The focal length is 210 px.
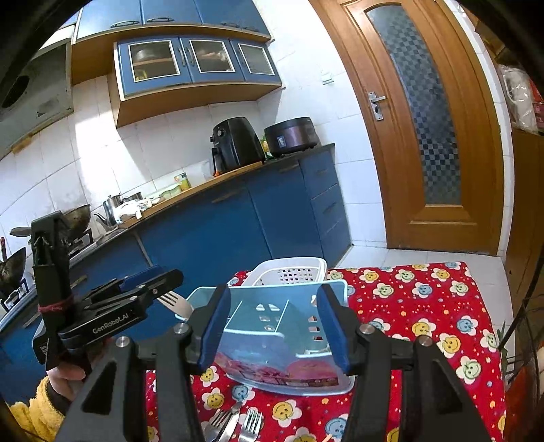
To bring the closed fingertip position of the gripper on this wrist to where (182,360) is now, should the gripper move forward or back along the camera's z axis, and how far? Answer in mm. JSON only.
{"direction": "back", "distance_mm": 69}

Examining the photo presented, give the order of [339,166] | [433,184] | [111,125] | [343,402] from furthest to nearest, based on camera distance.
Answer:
[339,166] > [433,184] > [111,125] > [343,402]

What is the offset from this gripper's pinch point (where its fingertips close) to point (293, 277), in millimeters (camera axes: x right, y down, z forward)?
(39, 41, 255)

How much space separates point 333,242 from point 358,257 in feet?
0.827

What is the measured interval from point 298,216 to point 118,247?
84.3 centimetres

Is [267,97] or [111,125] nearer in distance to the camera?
[111,125]

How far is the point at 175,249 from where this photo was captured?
63.7 cm

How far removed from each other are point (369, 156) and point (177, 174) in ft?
3.877

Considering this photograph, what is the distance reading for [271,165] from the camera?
0.910m

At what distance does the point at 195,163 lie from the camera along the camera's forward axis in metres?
1.166

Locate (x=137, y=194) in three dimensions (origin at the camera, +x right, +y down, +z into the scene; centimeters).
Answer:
(-59.0, -18.4, 76.3)

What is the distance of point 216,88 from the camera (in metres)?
0.942

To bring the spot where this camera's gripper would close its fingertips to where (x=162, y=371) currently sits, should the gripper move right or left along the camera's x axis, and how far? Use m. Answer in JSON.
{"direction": "left", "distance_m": 0.038}

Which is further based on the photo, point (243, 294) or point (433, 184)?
point (433, 184)

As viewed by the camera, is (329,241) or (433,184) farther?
(329,241)

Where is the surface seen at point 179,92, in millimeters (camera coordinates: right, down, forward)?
(-479, -740, 809)

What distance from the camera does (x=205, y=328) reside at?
7.9 cm

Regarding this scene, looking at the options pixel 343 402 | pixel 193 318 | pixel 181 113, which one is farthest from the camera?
pixel 181 113

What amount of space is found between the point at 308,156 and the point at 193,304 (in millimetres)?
1072

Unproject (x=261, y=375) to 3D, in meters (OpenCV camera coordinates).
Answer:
(-0.013, 0.164, 0.207)

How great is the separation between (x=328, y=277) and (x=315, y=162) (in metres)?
0.921

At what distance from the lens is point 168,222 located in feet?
2.017

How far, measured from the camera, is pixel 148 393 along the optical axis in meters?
0.246

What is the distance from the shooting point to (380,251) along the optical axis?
137.0 cm

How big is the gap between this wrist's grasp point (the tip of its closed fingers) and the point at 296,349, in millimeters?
78

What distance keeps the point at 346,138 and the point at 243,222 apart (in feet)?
2.985

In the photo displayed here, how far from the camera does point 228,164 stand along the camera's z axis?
3.382ft
